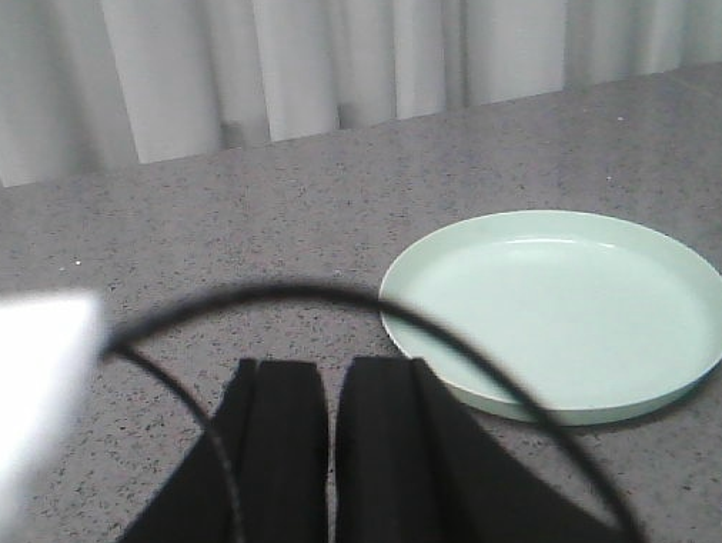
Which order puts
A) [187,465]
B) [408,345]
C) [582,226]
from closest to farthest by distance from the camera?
[187,465] < [408,345] < [582,226]

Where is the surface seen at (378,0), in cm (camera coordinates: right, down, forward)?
(1.7, -25.8, 66.2)

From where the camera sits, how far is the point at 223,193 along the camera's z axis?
598mm

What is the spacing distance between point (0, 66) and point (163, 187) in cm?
18.0

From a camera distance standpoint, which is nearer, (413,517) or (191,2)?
(413,517)

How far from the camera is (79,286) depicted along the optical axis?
0.49 meters

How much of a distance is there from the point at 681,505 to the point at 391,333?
0.501ft

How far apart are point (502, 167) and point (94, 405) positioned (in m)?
0.36

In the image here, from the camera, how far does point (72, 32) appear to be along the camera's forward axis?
63.3cm

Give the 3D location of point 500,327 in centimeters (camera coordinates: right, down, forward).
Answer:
(7.8, 3.1, 39.6)

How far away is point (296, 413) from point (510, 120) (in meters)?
0.61

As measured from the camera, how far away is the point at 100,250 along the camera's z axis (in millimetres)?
531

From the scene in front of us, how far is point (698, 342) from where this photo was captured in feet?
1.20

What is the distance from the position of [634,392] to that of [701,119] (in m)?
0.37

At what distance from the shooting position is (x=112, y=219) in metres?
0.58

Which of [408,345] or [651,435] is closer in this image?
[651,435]

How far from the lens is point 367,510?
0.08 m

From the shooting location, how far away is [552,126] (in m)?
0.64

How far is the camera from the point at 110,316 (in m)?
0.45

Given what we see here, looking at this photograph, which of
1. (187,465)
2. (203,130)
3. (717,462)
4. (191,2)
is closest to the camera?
(187,465)

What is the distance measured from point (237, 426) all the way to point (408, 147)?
0.56 metres

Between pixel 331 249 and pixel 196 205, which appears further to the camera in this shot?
pixel 196 205

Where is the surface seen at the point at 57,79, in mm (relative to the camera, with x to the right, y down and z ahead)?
(-288, -182, 651)
